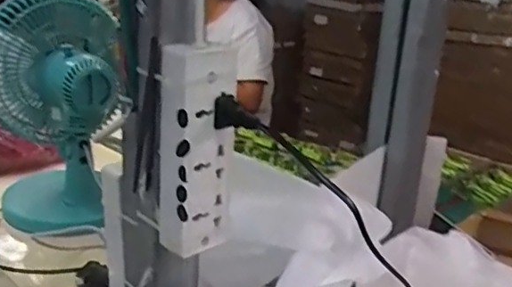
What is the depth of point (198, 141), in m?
0.44
